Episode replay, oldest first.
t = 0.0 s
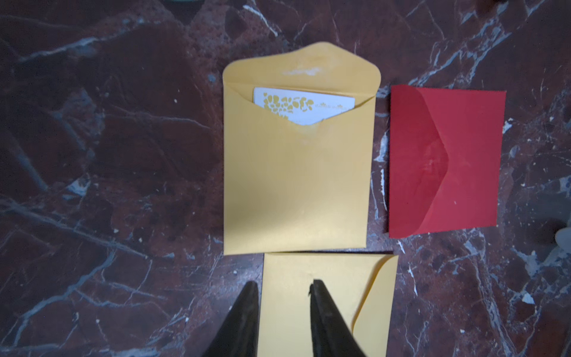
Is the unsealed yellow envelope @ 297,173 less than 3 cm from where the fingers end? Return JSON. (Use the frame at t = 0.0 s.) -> {"estimate": false}
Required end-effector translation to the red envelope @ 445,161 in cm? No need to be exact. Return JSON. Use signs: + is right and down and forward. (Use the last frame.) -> {"right_cm": 13, "down_cm": -2, "forward_cm": 9}
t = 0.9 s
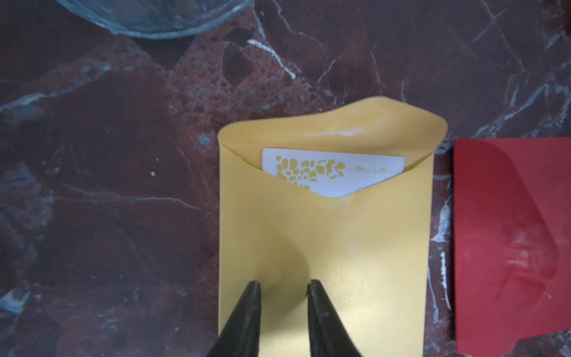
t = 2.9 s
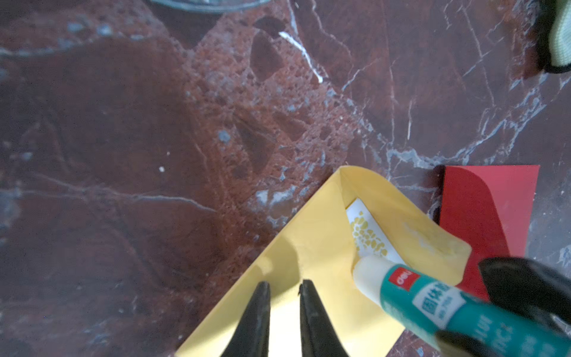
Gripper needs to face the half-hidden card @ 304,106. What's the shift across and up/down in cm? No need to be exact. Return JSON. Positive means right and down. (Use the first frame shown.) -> {"right_cm": 1, "down_cm": -7}
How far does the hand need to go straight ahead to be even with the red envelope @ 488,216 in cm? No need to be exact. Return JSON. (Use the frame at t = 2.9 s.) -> {"estimate_cm": 3}
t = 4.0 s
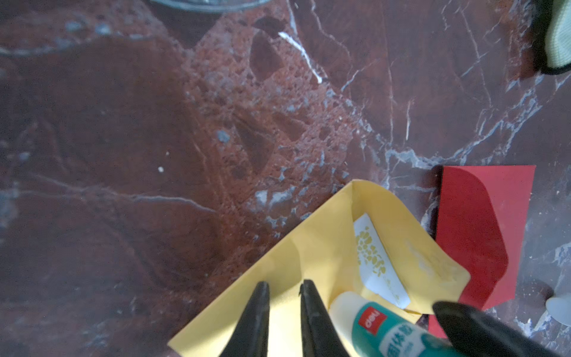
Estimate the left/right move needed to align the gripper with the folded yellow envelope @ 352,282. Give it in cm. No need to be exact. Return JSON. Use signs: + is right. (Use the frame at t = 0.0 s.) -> {"right_cm": 6}
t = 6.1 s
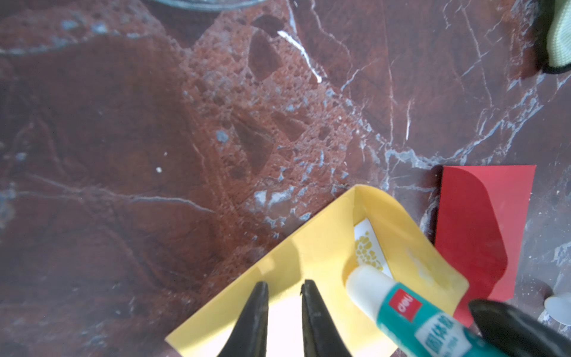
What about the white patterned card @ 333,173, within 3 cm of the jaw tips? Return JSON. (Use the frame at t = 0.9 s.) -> {"estimate": false}
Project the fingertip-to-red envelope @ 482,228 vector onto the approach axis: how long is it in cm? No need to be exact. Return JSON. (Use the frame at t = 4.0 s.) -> {"estimate_cm": 3}
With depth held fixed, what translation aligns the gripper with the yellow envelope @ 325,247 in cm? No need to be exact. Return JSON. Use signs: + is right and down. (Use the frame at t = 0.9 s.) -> {"right_cm": 2, "down_cm": -1}
